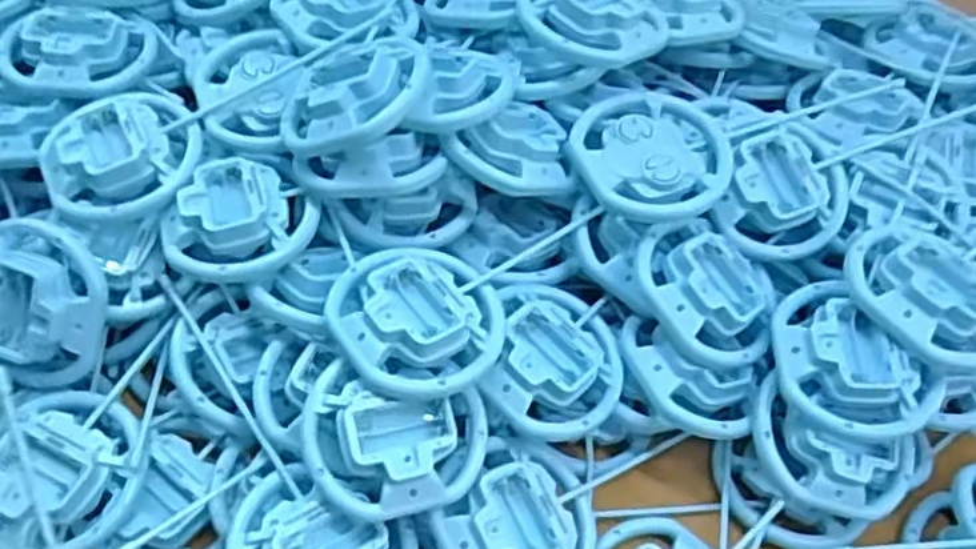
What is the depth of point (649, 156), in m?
0.546
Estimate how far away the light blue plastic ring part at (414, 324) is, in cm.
49.8
